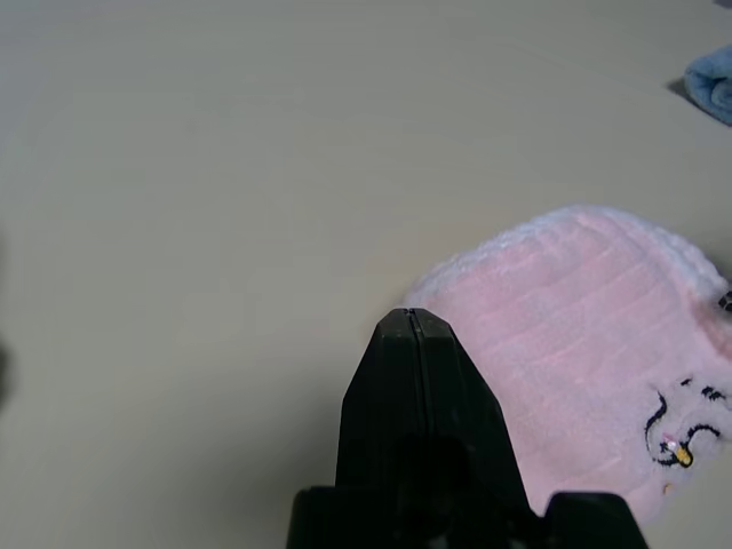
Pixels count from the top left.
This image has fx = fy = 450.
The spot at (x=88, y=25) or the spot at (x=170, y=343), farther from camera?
The spot at (x=88, y=25)

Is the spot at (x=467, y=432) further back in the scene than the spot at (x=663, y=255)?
No

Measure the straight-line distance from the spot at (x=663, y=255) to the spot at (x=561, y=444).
11.2 cm

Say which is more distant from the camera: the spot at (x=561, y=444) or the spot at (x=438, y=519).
The spot at (x=561, y=444)

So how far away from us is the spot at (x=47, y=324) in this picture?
21.7 cm

